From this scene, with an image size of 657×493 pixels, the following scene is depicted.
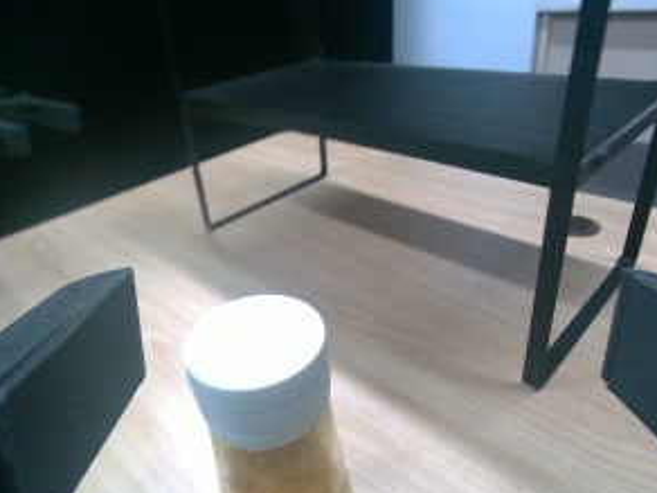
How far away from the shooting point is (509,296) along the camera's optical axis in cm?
51.1

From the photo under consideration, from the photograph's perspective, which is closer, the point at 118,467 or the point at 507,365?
the point at 118,467

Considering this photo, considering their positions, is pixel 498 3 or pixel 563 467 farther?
pixel 498 3

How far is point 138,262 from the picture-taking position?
64.2cm

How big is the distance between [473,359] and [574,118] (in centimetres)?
23.2

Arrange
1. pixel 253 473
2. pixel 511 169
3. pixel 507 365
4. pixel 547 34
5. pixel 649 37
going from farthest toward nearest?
pixel 547 34 > pixel 649 37 > pixel 507 365 > pixel 511 169 > pixel 253 473

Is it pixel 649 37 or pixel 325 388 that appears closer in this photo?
pixel 325 388

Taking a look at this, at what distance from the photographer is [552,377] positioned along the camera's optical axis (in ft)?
1.336

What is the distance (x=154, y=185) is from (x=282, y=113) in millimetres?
483

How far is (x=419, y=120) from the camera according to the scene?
41.0 cm

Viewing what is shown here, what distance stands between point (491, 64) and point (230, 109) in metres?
1.498

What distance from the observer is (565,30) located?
155.8 cm

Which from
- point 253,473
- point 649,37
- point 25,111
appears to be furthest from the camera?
point 649,37

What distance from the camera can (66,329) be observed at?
71mm

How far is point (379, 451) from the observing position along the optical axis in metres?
0.363

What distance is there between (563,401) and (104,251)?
58.8cm

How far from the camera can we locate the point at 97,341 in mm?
79

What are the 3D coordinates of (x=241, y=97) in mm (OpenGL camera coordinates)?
(-97, 167, -550)

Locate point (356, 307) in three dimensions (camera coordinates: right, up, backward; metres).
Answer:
(0.030, -0.065, -0.519)

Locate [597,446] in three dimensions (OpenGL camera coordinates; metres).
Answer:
(0.193, -0.144, -0.346)

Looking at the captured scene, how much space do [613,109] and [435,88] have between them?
0.171 m

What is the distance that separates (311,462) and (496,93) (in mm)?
368

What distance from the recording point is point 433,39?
73.90 inches
